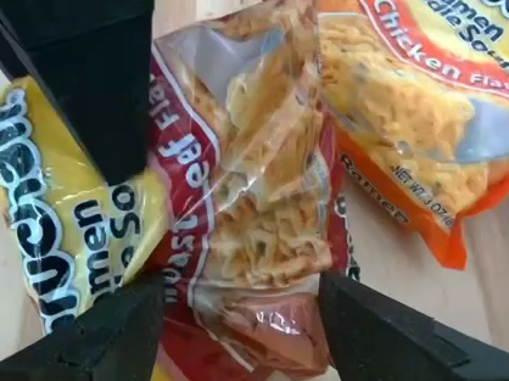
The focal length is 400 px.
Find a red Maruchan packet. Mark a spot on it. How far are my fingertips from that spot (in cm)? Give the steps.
Where the fingertips would meet: at (242, 286), depth ~ 11.0 cm
Red Maruchan packet: at (224, 219), depth ~ 9.8 cm
Forward = object depth - fingertip depth = 9.8 - 11.0 = -1.2 cm
Right of the fingertips ~ -0.5 cm
Down from the fingertips ~ -1.9 cm
Straight-line distance = sqrt(forward**2 + right**2 + down**2) = sqrt((-1.2)**2 + (-0.5)**2 + (-1.9)**2) = 2.3 cm
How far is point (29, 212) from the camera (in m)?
0.092
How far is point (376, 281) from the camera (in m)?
0.157
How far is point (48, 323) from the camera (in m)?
0.094
